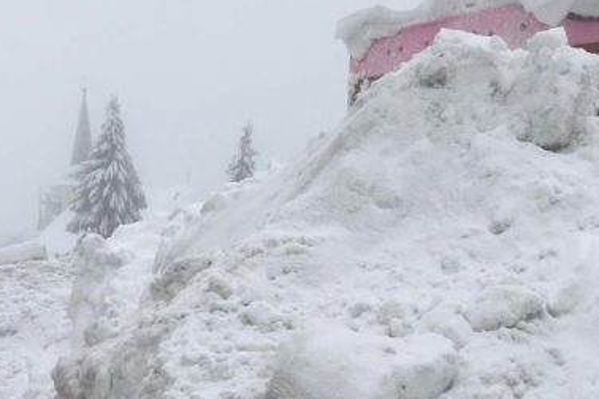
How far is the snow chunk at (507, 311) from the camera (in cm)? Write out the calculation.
Endpoints: (464, 313), (547, 299)
Physical span ≈ 40.6 cm
Span in pixels = sqrt((547 - 464)^2 + (313 - 299)^2) = 84 px
Focal length ≈ 1090 px
Distance from the camera = focal length * physical span / span in pixels = 1090 * 40.6 / 84 = 526.8 cm
